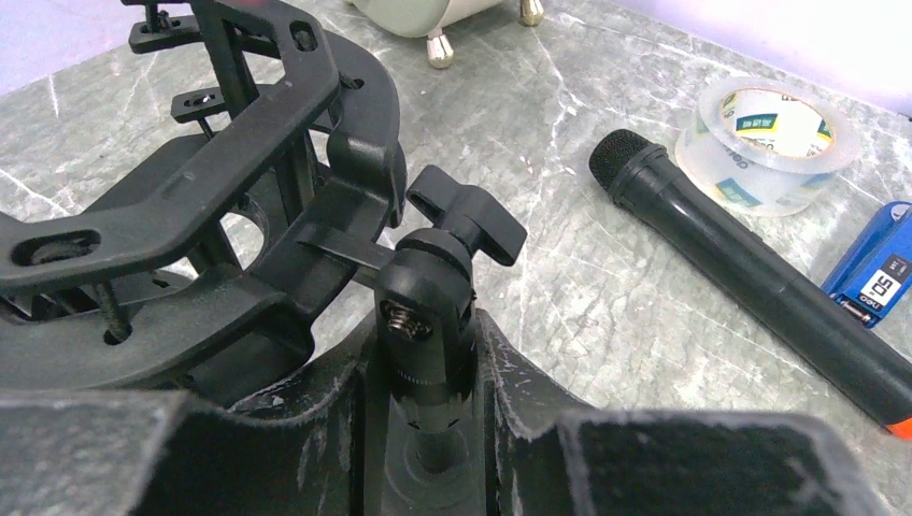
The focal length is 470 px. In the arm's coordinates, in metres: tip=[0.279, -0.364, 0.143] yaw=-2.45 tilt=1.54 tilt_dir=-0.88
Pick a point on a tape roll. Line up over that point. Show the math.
Tape roll: at (752, 118)
Spot straight below the gripper: (435, 315)
Offset right in the picture ≈ 0.252 m
Offset up in the picture ≈ 0.251 m
Picture right, in the arm's axes = (cos(yaw), sin(yaw)) = (cos(-2.45), sin(-2.45)) = (-0.770, -0.638)
Picture up, in the arm's axes = (-sin(yaw), cos(yaw)) = (0.638, -0.770)
Move = offset right × picture right + offset up × picture up = 0.252 × (-0.770, -0.638) + 0.251 × (0.638, -0.770) = (-0.034, -0.354) m
New position = tip + move = (0.279, -0.364) + (-0.034, -0.354) = (0.245, -0.718) m
Distance to move = √((-0.034)² + (-0.354)²) = 0.356 m
Lined up before the move (within 0.02 m)? 0.356 ≥ 0.02, so no
